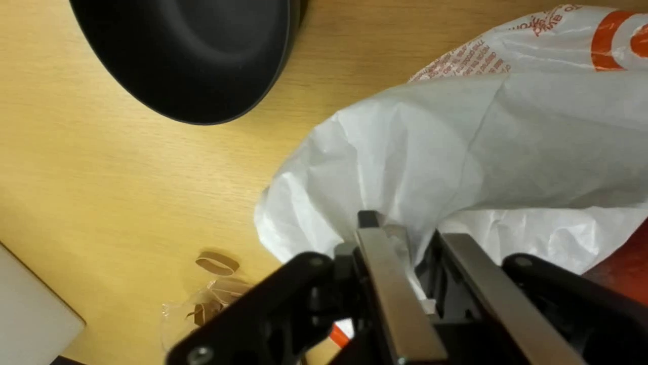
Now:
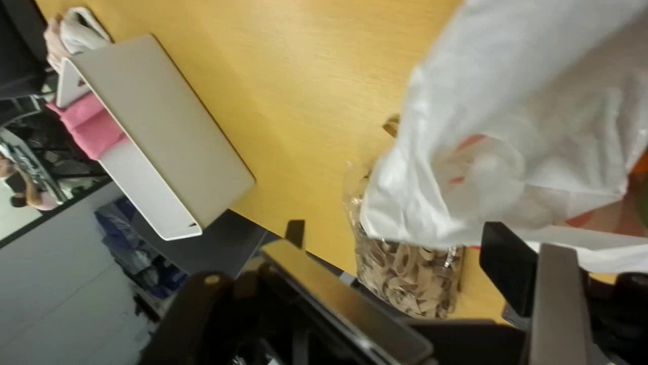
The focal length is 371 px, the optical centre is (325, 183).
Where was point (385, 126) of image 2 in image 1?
[198, 262]
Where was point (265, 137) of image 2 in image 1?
[83, 276]
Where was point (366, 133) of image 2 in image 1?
[185, 266]
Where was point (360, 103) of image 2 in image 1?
[171, 238]
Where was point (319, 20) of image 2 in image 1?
[110, 164]
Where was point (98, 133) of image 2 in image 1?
out of view
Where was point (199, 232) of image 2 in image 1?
out of view
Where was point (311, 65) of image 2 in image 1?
[114, 205]
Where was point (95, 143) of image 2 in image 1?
out of view
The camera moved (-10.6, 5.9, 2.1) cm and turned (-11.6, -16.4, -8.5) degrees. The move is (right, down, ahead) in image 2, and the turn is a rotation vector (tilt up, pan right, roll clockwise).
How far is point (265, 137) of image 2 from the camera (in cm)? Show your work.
In image 1: (83, 276)
Lens distortion: small
Corrected for the turn = (83, 276) rotated by (11.6, 16.4, 8.5) degrees = (213, 168)
Shift in x = 213 - 265 = -52 px
Pixels from centre = 213 - 325 = -112 px
Depth = (focal length * move right - pixels from centre * move ahead) / shift = (371 * (-10.6) - (-112) * 2.1) / (-52) = (-3932.6 - (-235.2)) / (-52) = -3697.4 / (-52) = 71.1 cm
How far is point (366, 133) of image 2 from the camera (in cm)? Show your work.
In image 1: (185, 266)
Lens distortion: small
Corrected for the turn = (185, 266) rotated by (11.6, 16.4, 8.5) degrees = (294, 174)
Shift in x = 294 - 366 = -72 px
Pixels from centre = 294 - 325 = -31 px
Depth = (focal length * move right - pixels from centre * move ahead) / shift = (371 * (-10.6) - (-31) * 2.1) / (-72) = (-3932.6 - (-65.1)) / (-72) = -3867.5 / (-72) = 53.7 cm
